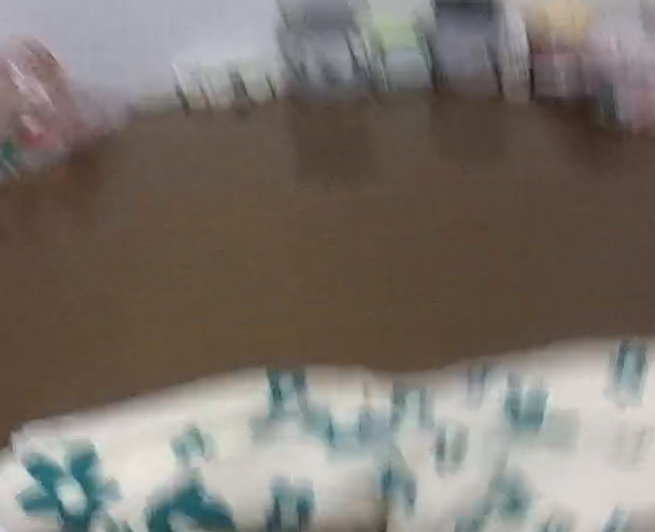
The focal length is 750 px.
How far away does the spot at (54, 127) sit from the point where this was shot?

65.5 cm

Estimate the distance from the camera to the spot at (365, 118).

69.2 cm

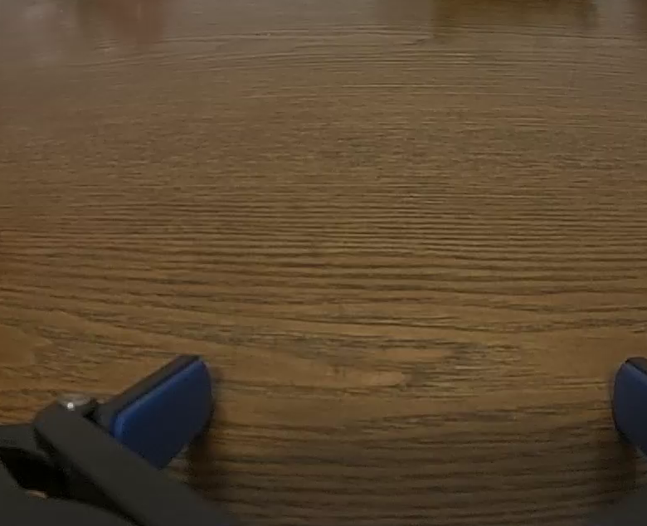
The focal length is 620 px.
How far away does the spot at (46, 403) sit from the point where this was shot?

17.2 cm

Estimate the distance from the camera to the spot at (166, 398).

13.0 cm

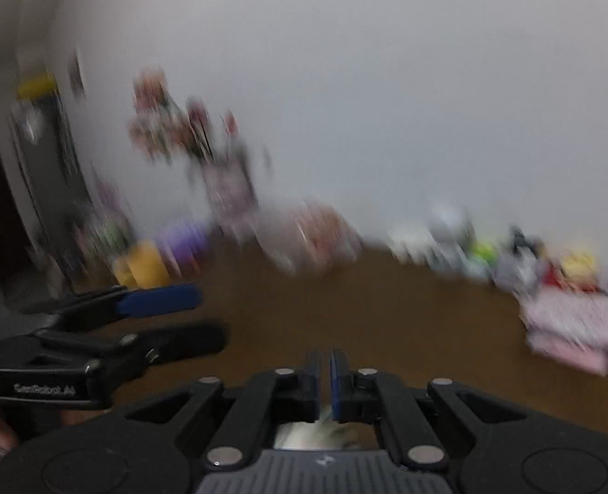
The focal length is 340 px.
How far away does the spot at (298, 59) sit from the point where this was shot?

74.8 cm

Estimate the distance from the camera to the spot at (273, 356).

56.7 cm

